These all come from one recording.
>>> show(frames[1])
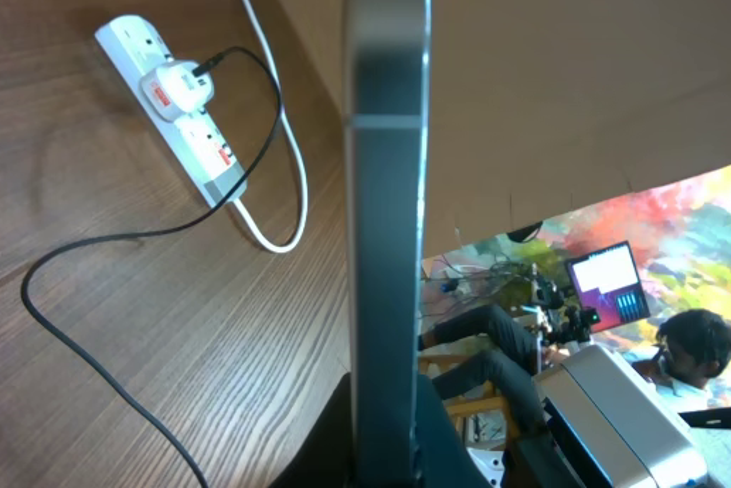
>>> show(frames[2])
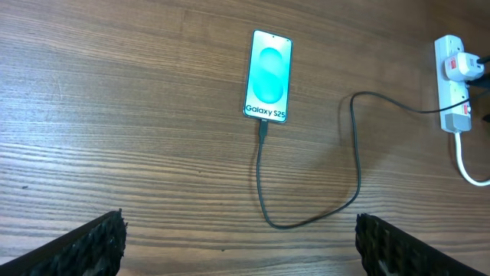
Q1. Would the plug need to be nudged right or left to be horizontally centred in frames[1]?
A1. Right.

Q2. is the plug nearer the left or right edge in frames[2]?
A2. Right.

